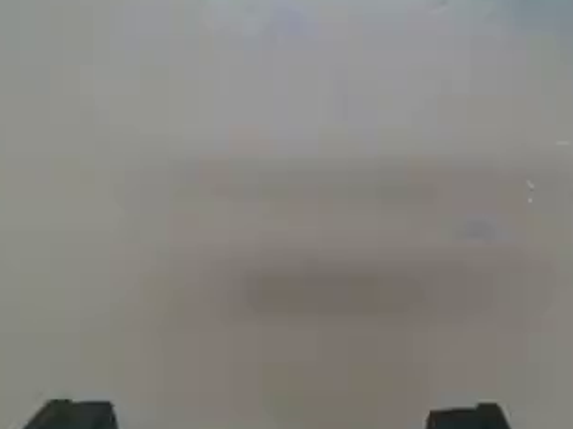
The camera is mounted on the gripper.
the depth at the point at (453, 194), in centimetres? 56.7 cm
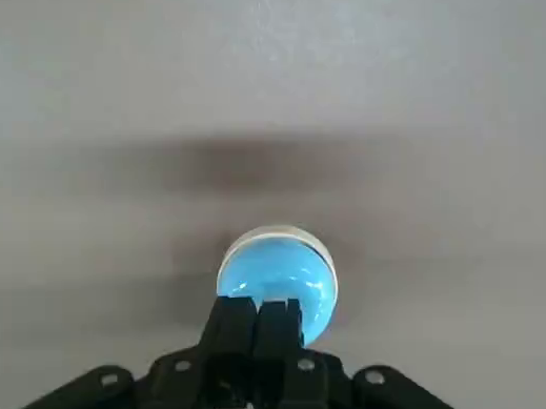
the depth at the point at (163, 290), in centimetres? 22.4 cm
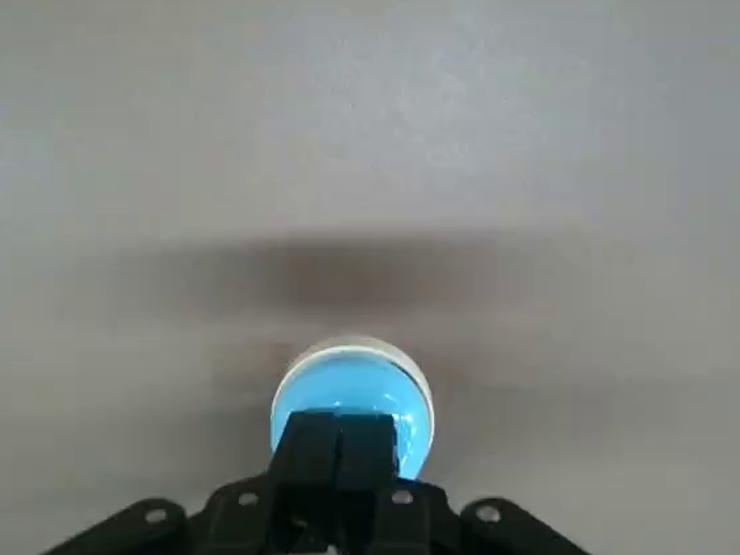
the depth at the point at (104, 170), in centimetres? 19.0 cm
